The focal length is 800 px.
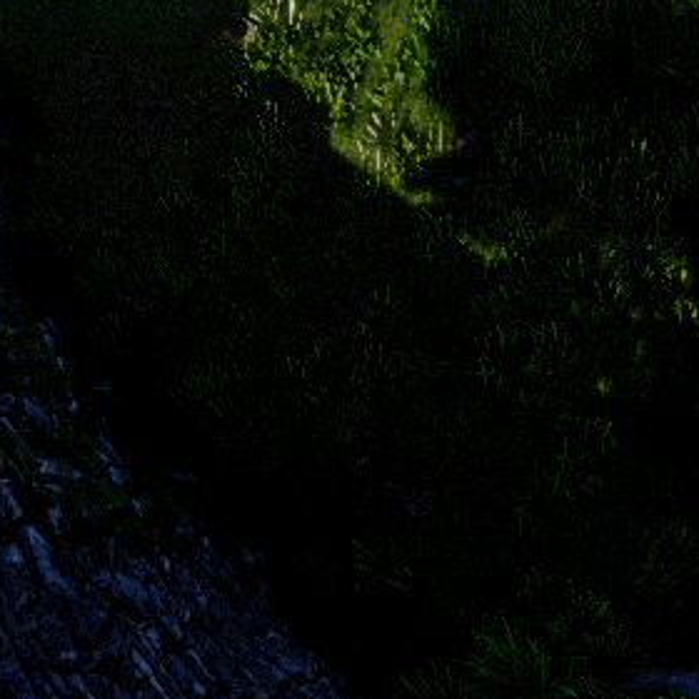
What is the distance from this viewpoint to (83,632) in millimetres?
6219

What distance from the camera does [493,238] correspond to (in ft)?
32.2

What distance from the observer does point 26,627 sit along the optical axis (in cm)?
582

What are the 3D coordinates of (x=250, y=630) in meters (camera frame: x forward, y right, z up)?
(7.88, -1.00, -2.52)

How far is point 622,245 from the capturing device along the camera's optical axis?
951 centimetres

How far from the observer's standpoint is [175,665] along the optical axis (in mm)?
6700

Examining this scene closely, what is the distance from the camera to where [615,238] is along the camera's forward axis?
9.60m

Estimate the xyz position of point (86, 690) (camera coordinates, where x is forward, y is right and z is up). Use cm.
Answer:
(578, -188, -233)

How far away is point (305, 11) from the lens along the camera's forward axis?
1266 centimetres

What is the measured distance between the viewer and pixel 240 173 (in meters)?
10.9

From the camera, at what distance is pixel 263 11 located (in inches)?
504

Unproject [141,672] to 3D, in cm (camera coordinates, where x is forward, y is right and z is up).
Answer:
(631, -163, -238)
